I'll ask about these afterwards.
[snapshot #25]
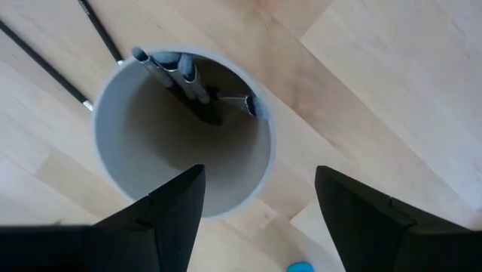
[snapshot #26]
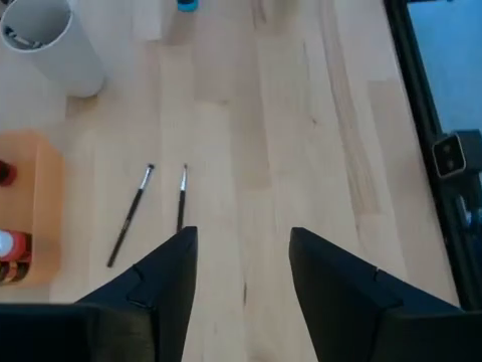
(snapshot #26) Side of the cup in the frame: left.
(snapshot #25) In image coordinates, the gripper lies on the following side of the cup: right.
